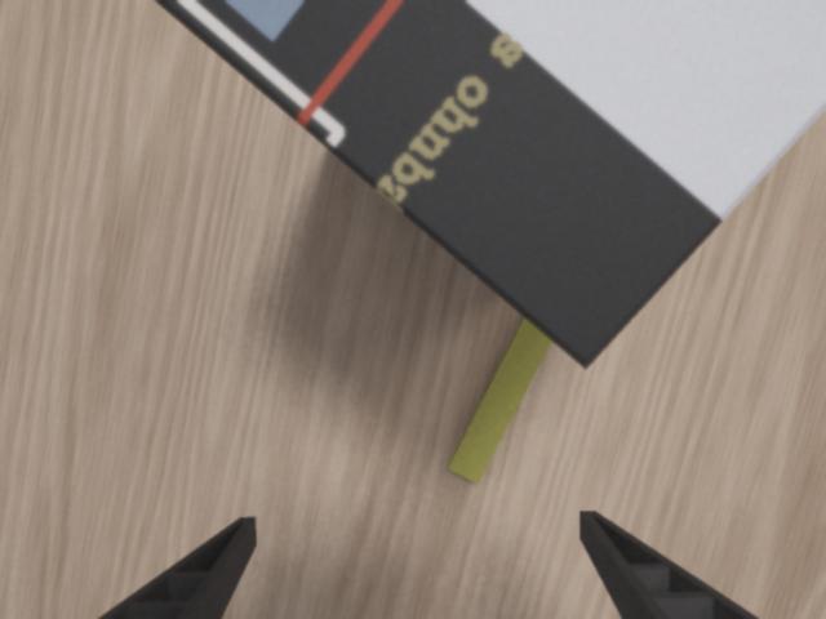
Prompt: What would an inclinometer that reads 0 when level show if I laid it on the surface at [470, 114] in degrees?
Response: ~0°.

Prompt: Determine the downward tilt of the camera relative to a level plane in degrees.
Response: ~81°.

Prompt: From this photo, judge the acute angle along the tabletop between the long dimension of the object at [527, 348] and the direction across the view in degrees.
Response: ~64°.

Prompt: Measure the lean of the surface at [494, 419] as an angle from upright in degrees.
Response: ~90°.

